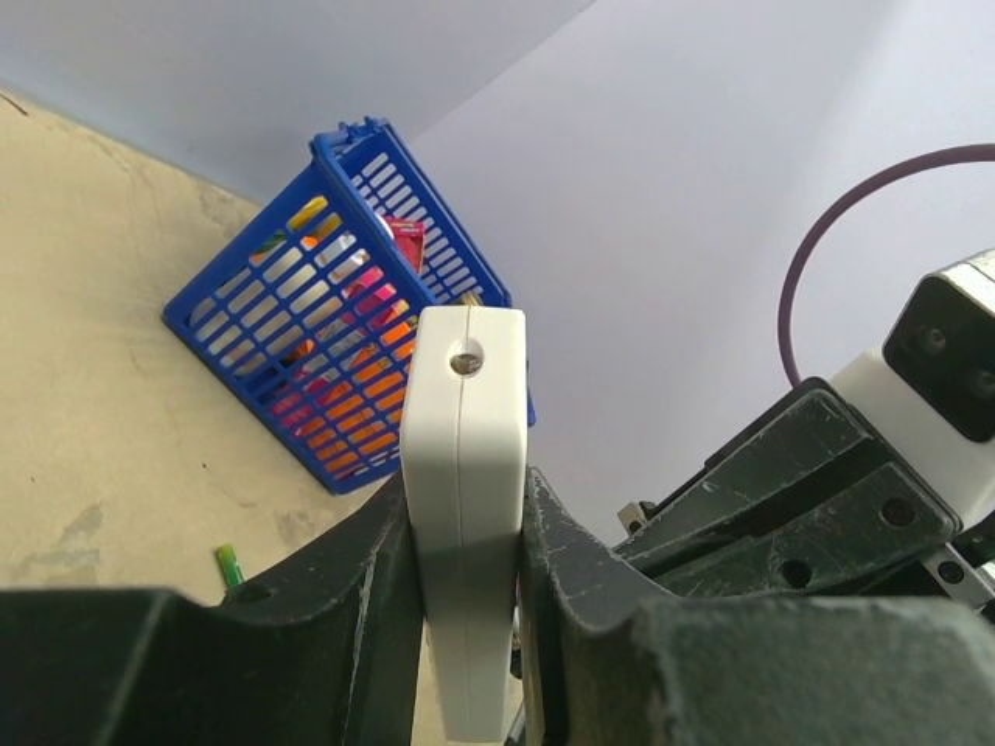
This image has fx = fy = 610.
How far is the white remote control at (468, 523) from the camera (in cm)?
10.5
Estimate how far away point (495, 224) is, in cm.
89.0
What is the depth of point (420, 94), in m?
0.840
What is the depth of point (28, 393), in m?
0.356
